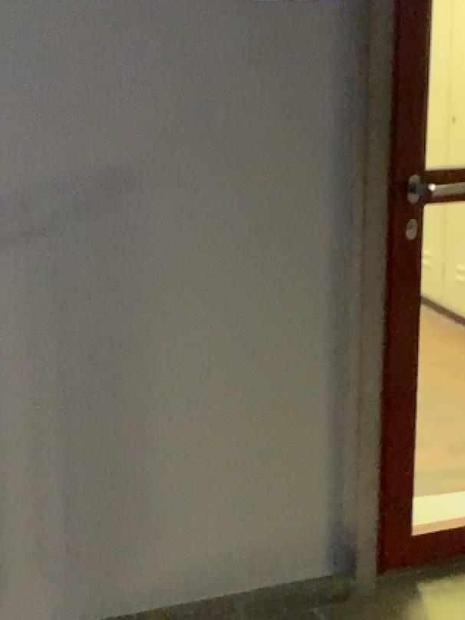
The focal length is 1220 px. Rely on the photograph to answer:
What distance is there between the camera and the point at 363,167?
2.89 meters

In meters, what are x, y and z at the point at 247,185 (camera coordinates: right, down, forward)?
(0.04, -0.28, 2.83)

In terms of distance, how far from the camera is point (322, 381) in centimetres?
302

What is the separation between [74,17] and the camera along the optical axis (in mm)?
2602

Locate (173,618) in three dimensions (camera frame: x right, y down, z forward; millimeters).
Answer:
(-150, 773, 3030)

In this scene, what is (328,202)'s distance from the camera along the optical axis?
292cm

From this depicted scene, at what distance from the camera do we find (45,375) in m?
2.76

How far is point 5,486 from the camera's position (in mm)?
2780

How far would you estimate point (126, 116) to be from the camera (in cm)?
269

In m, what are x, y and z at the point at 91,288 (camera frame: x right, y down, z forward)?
(-0.31, -0.04, 2.75)

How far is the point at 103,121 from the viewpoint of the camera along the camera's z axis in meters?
2.67

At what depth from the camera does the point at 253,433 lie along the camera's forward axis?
2.98 m
